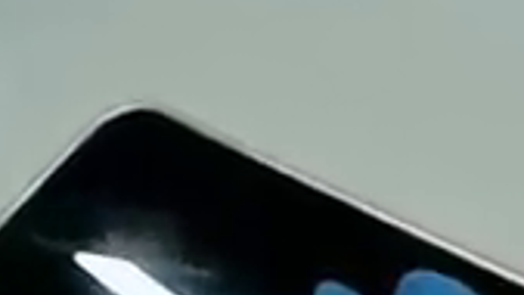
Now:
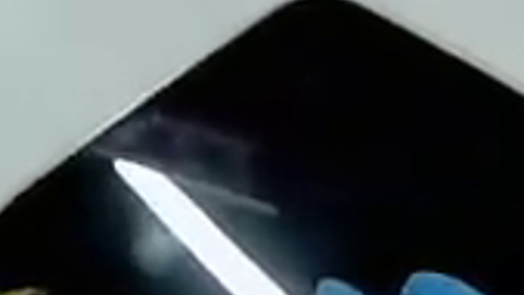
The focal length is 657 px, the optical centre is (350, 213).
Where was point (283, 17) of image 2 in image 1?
[106, 132]
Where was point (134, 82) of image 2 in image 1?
out of view
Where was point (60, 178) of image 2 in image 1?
out of view
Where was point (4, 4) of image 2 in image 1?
out of view
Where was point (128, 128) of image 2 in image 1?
out of view
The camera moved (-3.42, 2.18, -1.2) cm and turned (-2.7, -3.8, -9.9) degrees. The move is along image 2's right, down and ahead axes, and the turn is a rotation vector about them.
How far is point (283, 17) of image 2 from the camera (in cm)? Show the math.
In image 1: (106, 132)
Lens distortion: too large to triangulate
Depth by eye ≈ 23.2 cm
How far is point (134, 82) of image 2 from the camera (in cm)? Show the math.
In image 1: out of view, so can't triangulate
Depth by eye ≈ 22.6 cm
